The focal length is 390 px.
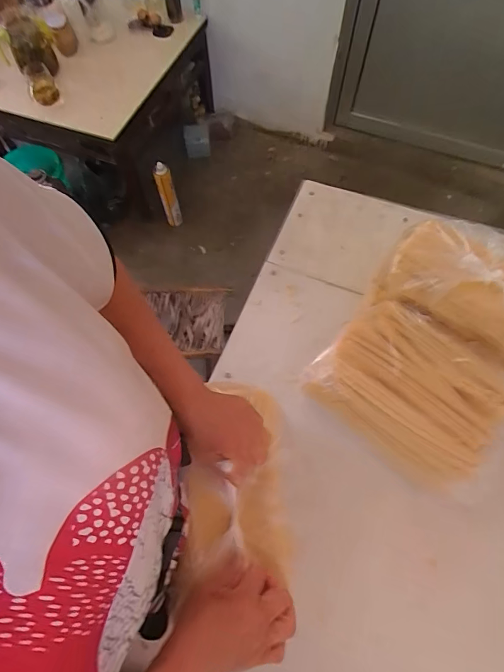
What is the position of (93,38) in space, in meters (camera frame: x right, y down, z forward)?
(-0.661, -1.239, 1.642)

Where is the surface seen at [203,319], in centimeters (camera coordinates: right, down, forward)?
(-16.1, -5.3, 130.2)

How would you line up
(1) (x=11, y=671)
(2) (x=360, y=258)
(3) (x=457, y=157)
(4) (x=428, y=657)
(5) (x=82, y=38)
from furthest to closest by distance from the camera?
(3) (x=457, y=157) > (5) (x=82, y=38) > (2) (x=360, y=258) > (4) (x=428, y=657) > (1) (x=11, y=671)

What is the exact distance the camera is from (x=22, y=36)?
4.497 ft

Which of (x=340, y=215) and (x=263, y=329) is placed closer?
(x=263, y=329)

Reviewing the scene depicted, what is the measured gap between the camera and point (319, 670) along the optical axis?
1.883ft

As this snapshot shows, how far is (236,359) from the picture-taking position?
0.766m

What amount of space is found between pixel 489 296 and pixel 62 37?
1.700 metres

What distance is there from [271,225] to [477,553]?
4.842 feet

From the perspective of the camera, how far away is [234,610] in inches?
15.73

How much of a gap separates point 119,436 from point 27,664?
12.4cm

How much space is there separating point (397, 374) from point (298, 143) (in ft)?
5.778

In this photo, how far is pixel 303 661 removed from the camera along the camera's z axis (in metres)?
0.579

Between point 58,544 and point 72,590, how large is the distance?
31mm

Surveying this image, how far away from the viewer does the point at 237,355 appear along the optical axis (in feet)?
2.517

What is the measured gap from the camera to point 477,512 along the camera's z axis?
2.136ft

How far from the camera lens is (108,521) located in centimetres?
25.5

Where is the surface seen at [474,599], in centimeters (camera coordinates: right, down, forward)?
(35.8, 42.2, 63.2)

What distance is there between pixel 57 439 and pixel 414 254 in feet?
2.002

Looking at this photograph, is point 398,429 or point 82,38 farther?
point 82,38

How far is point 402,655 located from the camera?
580mm

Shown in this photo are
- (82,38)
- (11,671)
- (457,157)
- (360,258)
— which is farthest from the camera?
(457,157)
